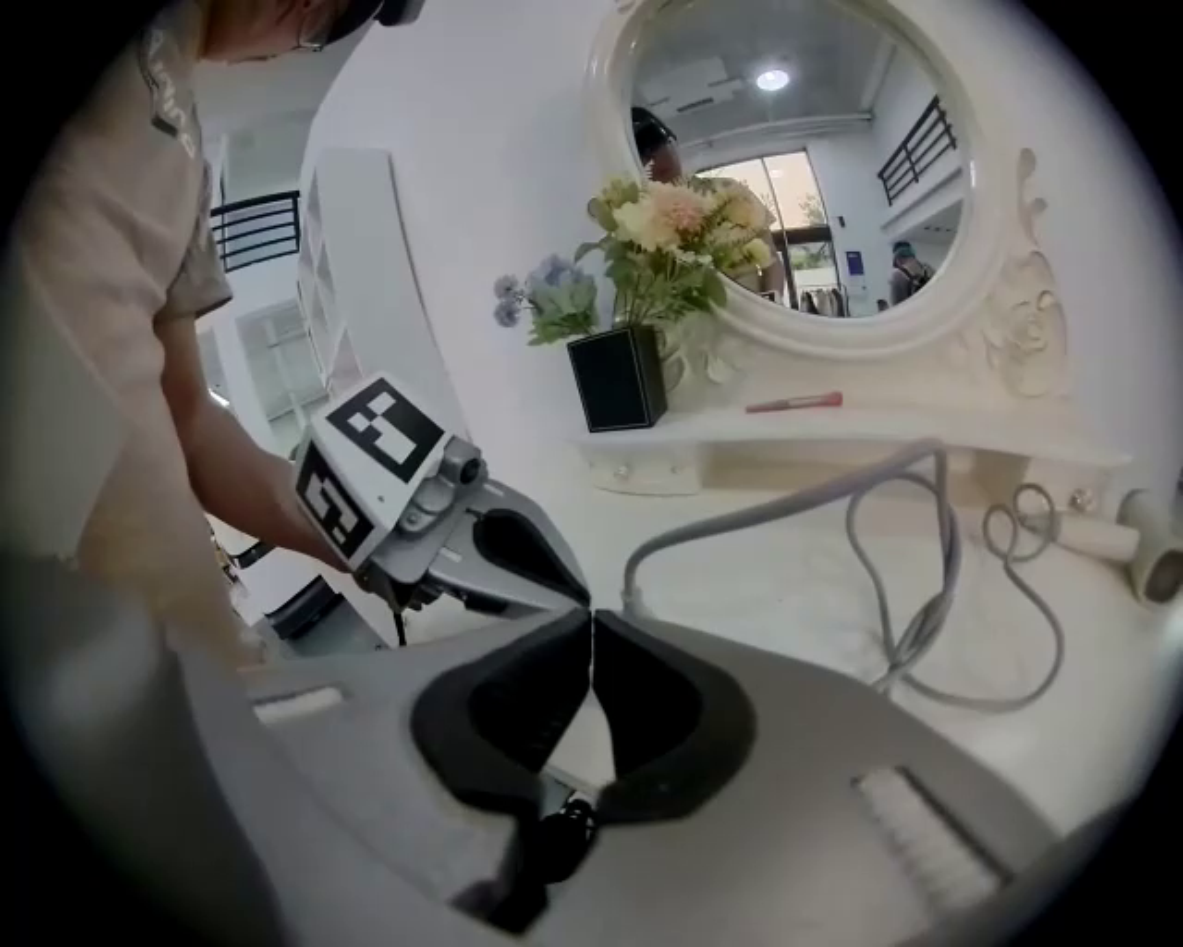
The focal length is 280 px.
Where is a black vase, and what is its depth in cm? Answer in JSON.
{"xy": [616, 376], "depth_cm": 31.8}
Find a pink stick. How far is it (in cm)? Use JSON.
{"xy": [793, 402], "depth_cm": 27.9}
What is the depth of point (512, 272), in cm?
50.2
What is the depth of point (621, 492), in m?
0.401
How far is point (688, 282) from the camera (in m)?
0.240
